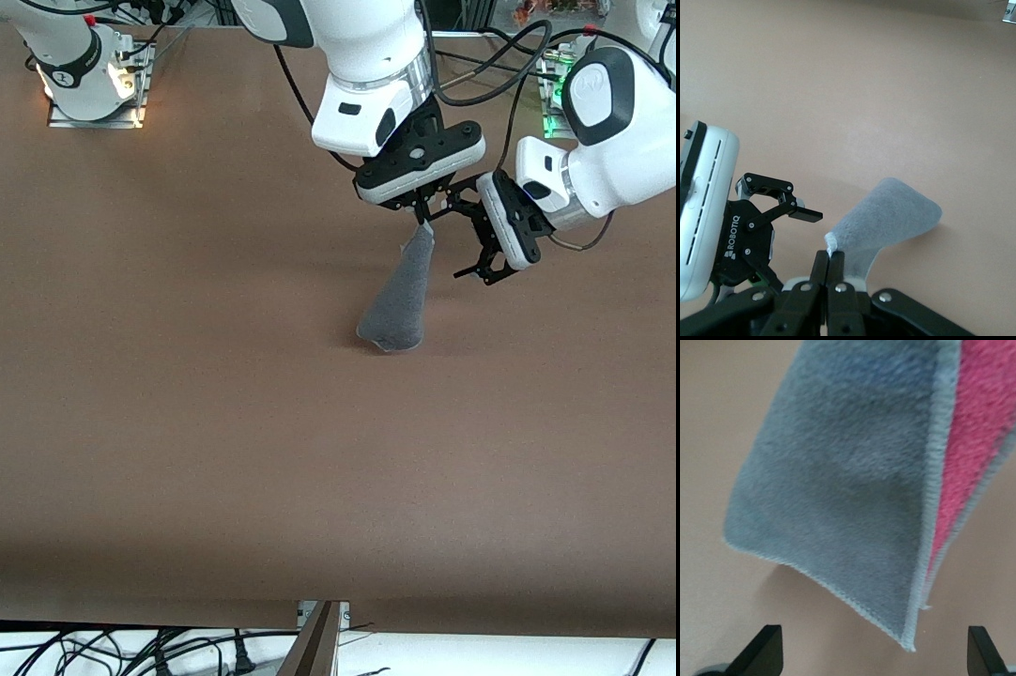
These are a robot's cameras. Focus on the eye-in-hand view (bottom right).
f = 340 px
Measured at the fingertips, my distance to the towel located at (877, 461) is nine centimetres.
